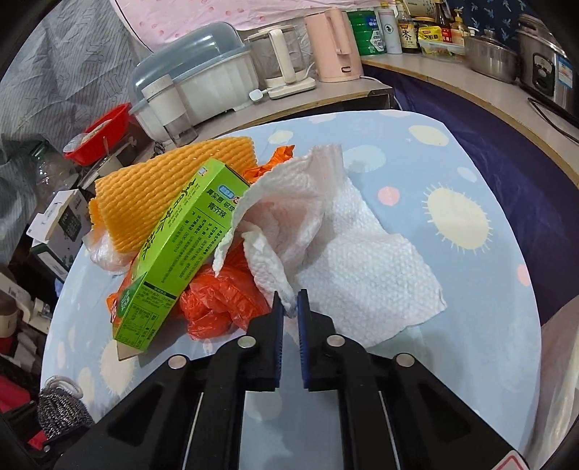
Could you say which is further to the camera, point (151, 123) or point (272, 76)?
point (272, 76)

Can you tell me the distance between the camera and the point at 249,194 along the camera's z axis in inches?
4.19

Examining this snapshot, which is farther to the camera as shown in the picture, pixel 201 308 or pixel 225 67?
pixel 225 67

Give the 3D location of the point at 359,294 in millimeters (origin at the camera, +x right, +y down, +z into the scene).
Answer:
(43, 32, 135)

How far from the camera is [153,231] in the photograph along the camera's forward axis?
0.137 meters

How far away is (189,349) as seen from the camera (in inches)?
5.53

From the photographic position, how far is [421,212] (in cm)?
15.6

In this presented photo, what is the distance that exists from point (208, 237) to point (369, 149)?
187 millimetres

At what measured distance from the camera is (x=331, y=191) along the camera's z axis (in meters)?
0.161

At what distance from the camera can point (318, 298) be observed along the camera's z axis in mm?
141

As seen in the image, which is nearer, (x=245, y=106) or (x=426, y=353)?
(x=426, y=353)

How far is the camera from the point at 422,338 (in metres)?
0.108

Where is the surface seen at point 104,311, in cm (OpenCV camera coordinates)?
(-22.3, 8.1, 18.9)

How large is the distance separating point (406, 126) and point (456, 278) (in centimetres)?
21.4

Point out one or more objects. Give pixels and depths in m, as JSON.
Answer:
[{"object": "red bag", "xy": [220, 300], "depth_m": 0.119}, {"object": "white paper towel", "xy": [355, 260], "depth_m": 0.149}]

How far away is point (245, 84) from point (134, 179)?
55.2 cm

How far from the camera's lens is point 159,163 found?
0.130 m

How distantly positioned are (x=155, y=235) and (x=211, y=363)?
100 mm
